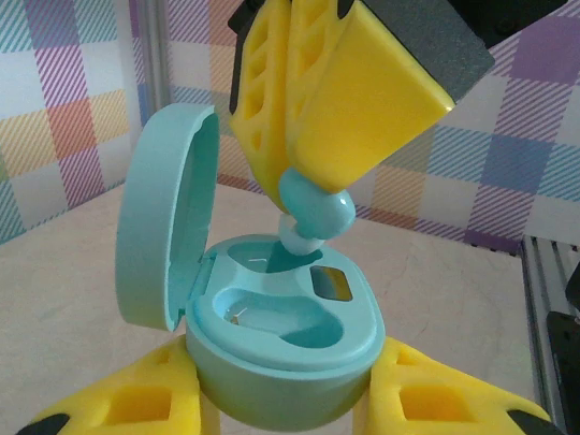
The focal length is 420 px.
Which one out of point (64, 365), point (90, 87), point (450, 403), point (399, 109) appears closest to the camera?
point (450, 403)

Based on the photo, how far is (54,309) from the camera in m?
0.49

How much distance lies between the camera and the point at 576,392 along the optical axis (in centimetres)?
42.3

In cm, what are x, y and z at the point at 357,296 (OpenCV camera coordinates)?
(1.4, 1.7, 9.0)

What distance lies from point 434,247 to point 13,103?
0.67m

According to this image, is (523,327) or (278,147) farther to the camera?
(523,327)

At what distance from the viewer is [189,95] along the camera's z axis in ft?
2.82

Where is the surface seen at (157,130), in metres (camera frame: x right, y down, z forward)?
(-0.023, -0.015, 0.074)

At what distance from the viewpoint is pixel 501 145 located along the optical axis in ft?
2.22

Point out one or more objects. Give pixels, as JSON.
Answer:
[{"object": "teal charging case", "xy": [284, 342]}]

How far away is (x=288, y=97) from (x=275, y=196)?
0.02 metres

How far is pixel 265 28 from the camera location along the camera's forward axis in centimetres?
12.5

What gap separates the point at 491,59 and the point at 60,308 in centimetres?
52.6

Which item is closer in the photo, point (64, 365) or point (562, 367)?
point (64, 365)

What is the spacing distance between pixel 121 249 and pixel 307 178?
45mm

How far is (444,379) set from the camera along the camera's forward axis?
7.0 centimetres

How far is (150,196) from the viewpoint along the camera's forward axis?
0.225 feet

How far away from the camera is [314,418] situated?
0.07 m
